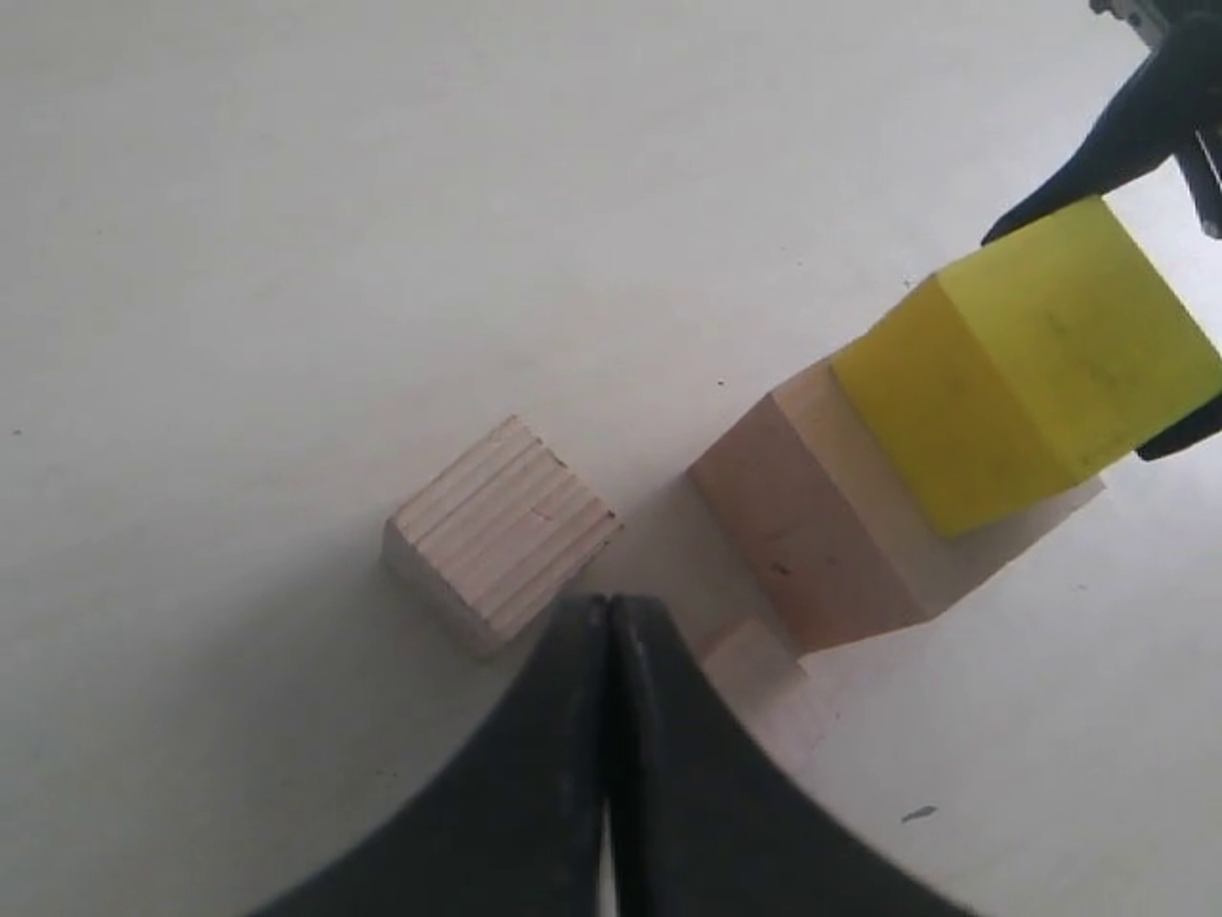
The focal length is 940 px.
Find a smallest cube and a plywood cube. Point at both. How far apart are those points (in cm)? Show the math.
Smallest cube: at (755, 660), depth ≈ 28.6 cm
Plywood cube: at (503, 530), depth ≈ 26.8 cm
Gap in the image plane ≈ 8.5 cm
Depth gap = 28.6 - 26.8 = 1.8 cm
Straight-line distance = sqrt(gap in the image plane^2 + depth gap^2) = sqrt(8.5^2 + 1.8^2) = 8.7 cm
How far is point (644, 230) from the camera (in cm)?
37.9
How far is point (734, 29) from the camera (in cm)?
43.1
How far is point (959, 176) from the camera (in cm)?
43.2
